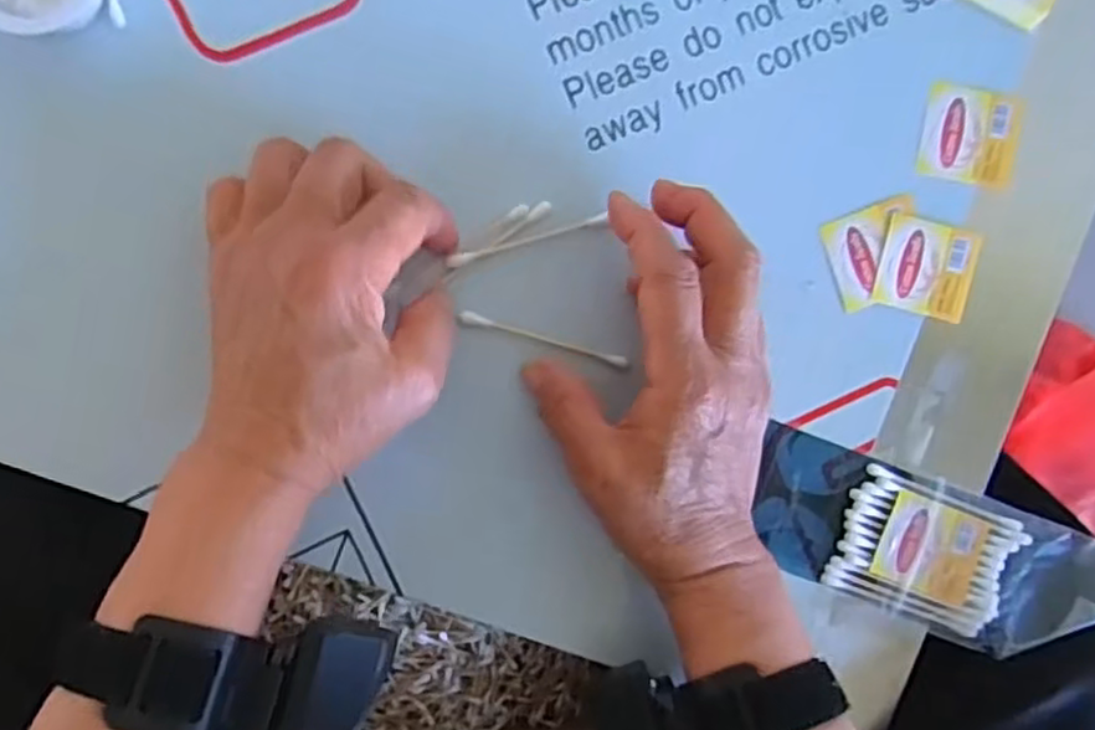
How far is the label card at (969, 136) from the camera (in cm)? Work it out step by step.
Opposite edges: (977, 87), (958, 183)
Actual span ≈ 4.2 cm
Span in pixels = √((977 − 958)² + (183 − 87)²) = 98 px
Focal length ≈ 850 px
Distance = focal length × actual span / span in pixels = 850 × 4.2 / 98 = 36.4 cm
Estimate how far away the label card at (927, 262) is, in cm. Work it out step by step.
Opposite edges: (938, 222), (913, 314)
Actual span ≈ 4.2 cm
Span in pixels = √((938 − 913)² + (314 − 222)²) = 95 px
Distance = focal length × actual span / span in pixels = 850 × 4.2 / 95 = 37.6 cm
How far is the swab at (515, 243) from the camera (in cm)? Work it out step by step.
Opposite edges: (443, 261), (606, 213)
Actual span ≈ 7.0 cm
Span in pixels = √((606 − 443)² + (261 − 213)²) = 170 px
Distance = focal length × actual span / span in pixels = 850 × 7.0 / 170 = 35.0 cm
